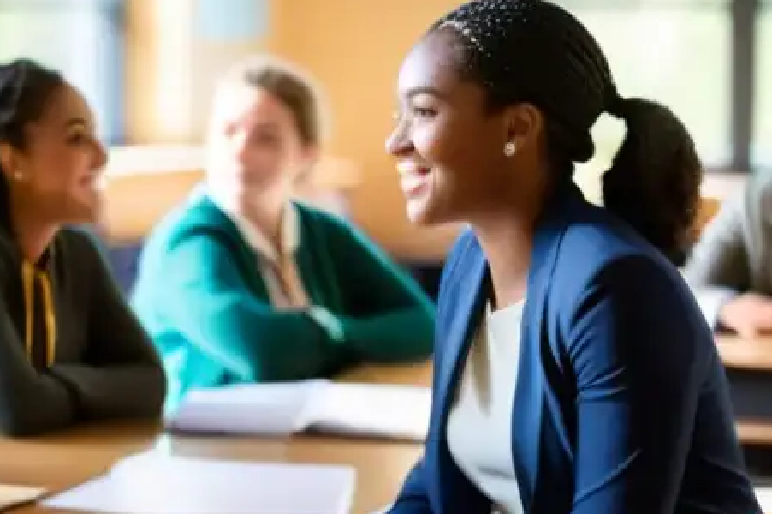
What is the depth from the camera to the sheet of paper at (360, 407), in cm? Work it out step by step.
Edges: (309, 406), (430, 415)
Actual size parallel to the image plane ≈ 18.9 cm
Apparent size = √((430 − 309)² + (415 − 406)²) = 121 px
Focal length ≈ 2250 px
Depth = focal length × actual size ÷ apparent size = 2250 × 18.9 ÷ 121 = 351.4 cm
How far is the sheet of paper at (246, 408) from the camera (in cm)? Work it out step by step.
Edges: (165, 414), (311, 407)
Actual size parallel to the image plane ≈ 22.7 cm
Apparent size = √((311 − 165)² + (414 − 407)²) = 146 px
Depth = focal length × actual size ÷ apparent size = 2250 × 22.7 ÷ 146 = 349.8 cm
